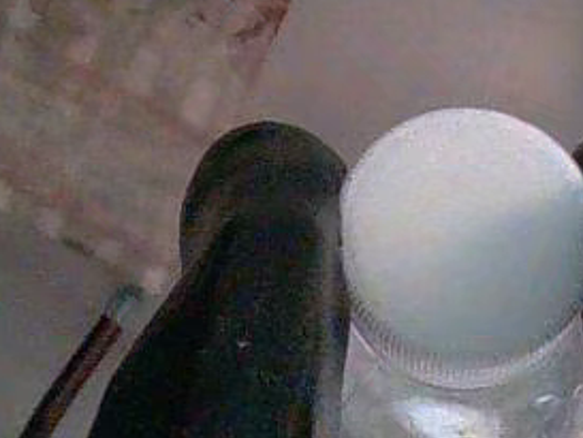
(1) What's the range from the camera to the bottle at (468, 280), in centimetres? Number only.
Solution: 8.4
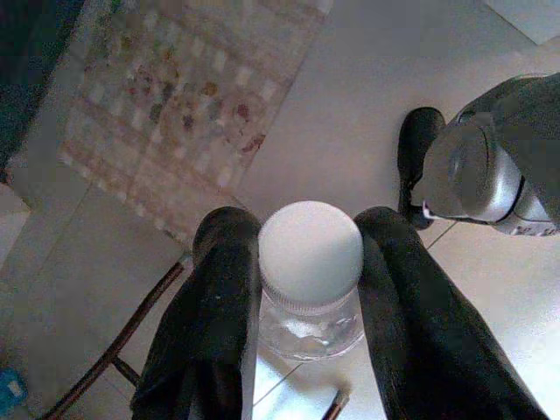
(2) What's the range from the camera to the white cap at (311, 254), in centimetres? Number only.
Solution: 8.3
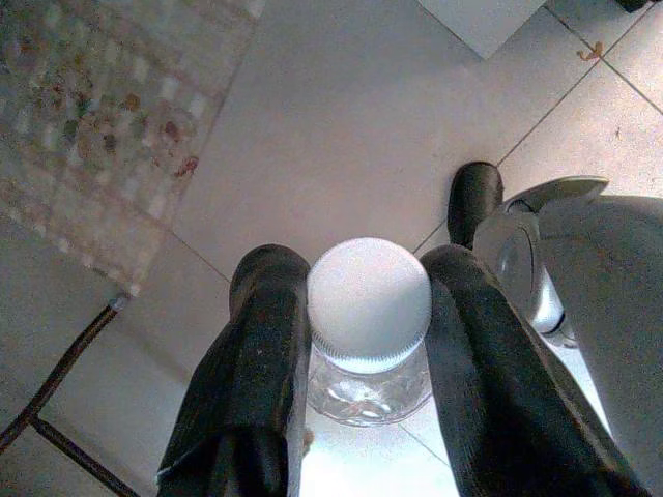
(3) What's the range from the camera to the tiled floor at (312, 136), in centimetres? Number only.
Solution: 61.1
